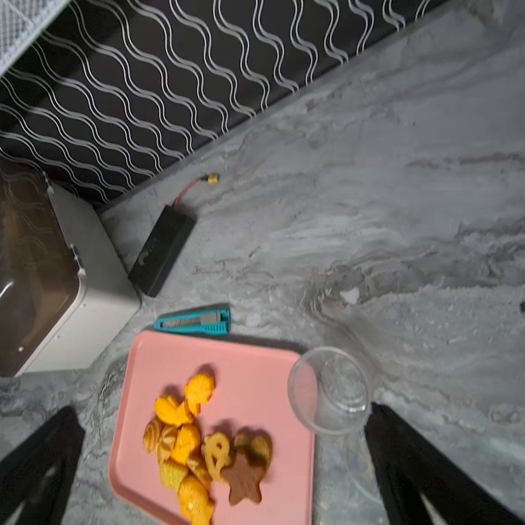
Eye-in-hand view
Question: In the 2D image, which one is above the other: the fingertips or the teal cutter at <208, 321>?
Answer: The teal cutter at <208, 321>.

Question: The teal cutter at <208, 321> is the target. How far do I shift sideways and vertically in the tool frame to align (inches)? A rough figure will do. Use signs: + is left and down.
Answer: 1, 7

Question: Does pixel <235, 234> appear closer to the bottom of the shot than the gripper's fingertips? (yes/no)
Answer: No.

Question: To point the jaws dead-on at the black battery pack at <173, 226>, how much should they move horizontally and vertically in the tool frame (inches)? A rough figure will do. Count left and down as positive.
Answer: 4, 4

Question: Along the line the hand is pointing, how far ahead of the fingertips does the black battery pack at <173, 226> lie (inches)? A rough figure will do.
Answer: 16

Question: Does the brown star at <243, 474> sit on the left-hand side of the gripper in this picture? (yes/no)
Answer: No.

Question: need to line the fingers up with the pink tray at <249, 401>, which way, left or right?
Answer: right

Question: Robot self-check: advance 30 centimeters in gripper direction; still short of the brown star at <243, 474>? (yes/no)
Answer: No.

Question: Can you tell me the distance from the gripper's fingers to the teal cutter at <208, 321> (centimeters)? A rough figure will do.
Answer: 34

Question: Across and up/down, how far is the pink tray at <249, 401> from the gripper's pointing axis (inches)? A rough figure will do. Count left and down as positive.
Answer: -1, 9

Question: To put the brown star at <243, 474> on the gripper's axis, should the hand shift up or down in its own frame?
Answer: down

